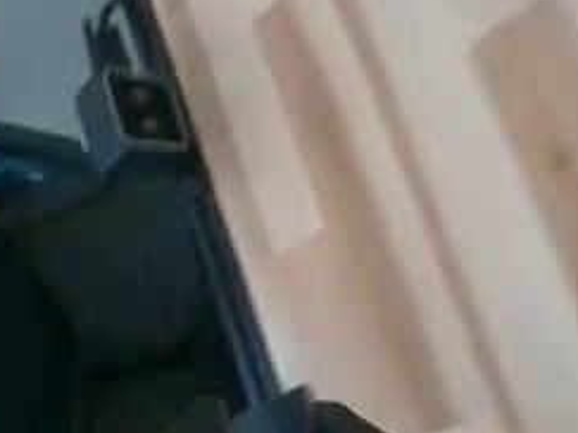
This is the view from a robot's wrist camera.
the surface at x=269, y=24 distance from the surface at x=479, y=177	13 centimetres
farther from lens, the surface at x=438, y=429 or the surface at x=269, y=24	the surface at x=269, y=24
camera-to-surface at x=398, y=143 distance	33 centimetres
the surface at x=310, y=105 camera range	36 centimetres
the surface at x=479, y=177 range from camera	31 centimetres
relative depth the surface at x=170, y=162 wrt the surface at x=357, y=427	29 centimetres
